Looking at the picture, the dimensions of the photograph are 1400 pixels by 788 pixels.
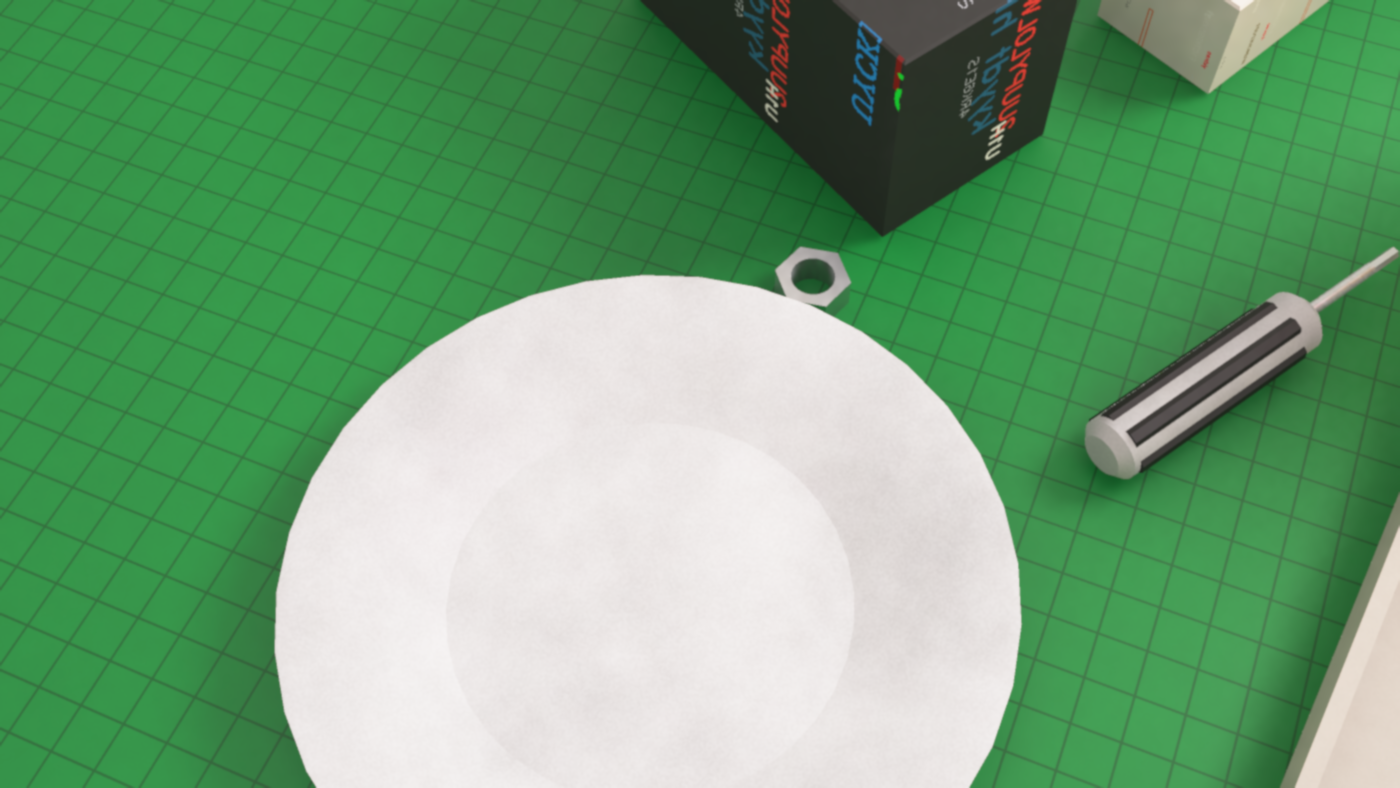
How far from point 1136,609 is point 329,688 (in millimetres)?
205

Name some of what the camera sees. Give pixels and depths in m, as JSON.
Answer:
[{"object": "nut", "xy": [818, 270], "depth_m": 0.445}]

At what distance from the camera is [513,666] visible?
38.4cm

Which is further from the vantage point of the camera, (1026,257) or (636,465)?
(1026,257)

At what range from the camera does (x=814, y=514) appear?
404 mm

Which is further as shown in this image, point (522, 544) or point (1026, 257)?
point (1026, 257)

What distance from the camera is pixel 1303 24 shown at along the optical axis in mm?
497

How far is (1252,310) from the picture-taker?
0.423 m

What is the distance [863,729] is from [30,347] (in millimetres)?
265

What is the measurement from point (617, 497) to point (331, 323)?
10.5 centimetres

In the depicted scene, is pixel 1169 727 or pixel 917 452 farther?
pixel 917 452

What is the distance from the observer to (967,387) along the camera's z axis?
0.428m

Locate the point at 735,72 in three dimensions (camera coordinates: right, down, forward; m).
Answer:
(0.011, -0.101, 0.478)

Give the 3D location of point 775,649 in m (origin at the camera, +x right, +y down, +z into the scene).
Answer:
(0.019, 0.065, 0.384)

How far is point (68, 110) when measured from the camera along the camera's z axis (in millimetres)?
490

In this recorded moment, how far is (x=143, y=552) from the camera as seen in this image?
0.407 metres

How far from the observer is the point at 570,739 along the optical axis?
0.374m

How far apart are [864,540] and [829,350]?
55 millimetres
